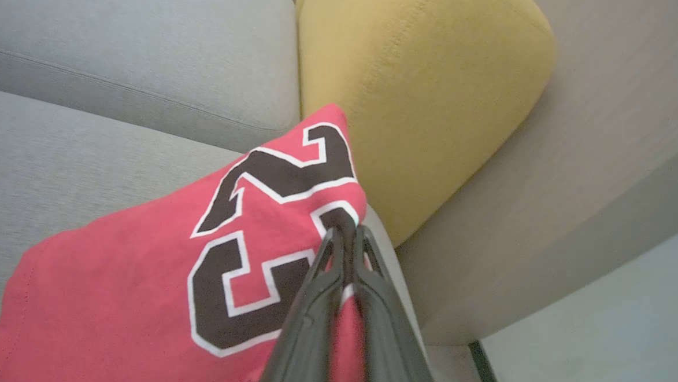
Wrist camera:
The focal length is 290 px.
pixel 410,156 / pixel 219,105 distance (cm):
33.0
sensor-to-pixel 191,135 distance (cm):
45.5
pixel 467,300 camera range (cm):
50.9
camera-nearest of pixel 113,85 and pixel 92,166:
pixel 92,166
camera range to pixel 219,105 (cm):
48.4
pixel 191,135 to pixel 113,85 dist (cm):
11.8
distance from camera to pixel 219,128 (cm):
47.3
depth of pixel 410,156 (cm):
48.9
